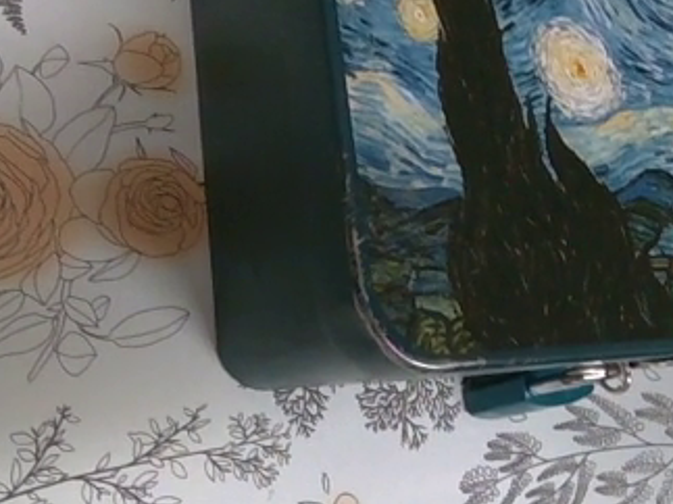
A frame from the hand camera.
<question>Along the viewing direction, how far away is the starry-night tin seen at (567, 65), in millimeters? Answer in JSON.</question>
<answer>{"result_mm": 175}</answer>
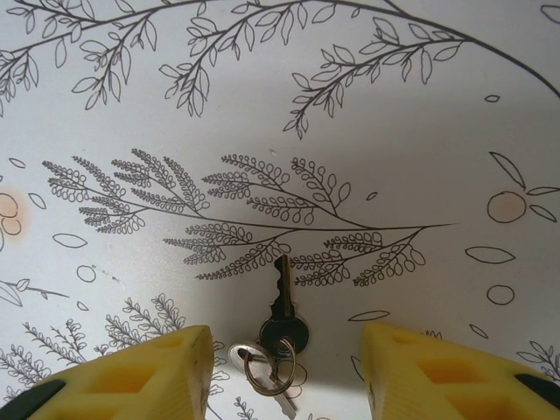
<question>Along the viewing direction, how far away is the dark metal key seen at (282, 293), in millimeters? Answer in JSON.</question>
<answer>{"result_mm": 94}</answer>
